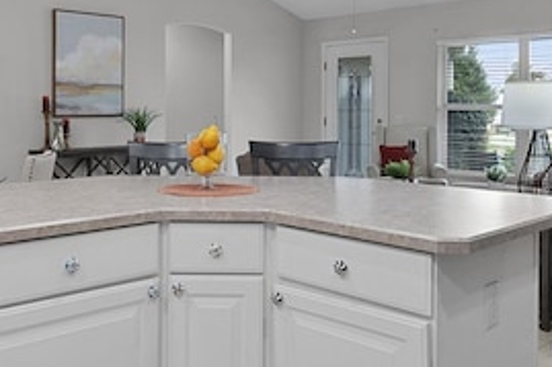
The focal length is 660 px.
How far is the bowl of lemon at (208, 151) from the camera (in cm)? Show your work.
Edge pixels: (201, 129), (210, 184)
True size ≈ 18.7 cm
Size in the image = √((210 − 201)² + (184 − 129)²) = 56 px
Distance from the camera = focal length × true size / size in the image = 660 × 18.7 / 56 = 220.4 cm
